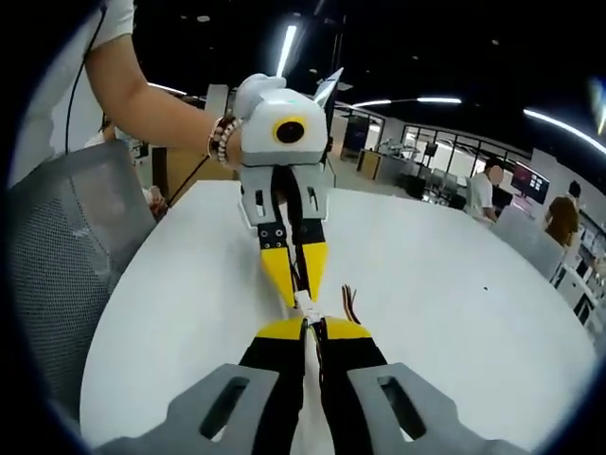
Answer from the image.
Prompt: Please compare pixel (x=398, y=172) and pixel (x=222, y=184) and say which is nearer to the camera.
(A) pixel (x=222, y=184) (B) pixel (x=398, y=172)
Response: A

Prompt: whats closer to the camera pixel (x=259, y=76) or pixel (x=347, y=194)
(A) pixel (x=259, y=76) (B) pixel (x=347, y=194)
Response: A

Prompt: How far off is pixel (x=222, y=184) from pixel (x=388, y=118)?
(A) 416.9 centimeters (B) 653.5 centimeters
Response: B

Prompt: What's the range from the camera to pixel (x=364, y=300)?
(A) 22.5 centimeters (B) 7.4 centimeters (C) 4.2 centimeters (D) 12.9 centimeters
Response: A

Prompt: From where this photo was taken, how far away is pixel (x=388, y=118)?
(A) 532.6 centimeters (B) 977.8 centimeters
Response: A

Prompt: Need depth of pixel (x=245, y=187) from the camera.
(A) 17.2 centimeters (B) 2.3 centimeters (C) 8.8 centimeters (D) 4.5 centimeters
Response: A

